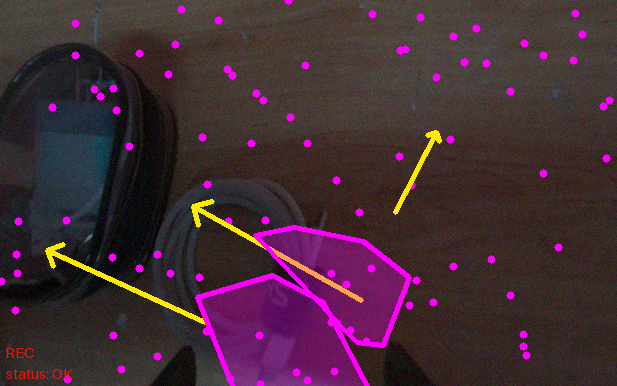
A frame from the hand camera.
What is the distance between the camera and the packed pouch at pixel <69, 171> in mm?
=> Around 125mm.
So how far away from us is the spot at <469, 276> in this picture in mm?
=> Around 120mm.
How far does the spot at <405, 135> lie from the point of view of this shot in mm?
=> Around 131mm.
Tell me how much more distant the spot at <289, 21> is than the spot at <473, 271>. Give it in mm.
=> Around 29mm.
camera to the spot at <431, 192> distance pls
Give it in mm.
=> Around 126mm.
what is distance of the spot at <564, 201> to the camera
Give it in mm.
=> Around 117mm.
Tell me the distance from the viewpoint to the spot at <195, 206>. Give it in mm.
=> Around 137mm.
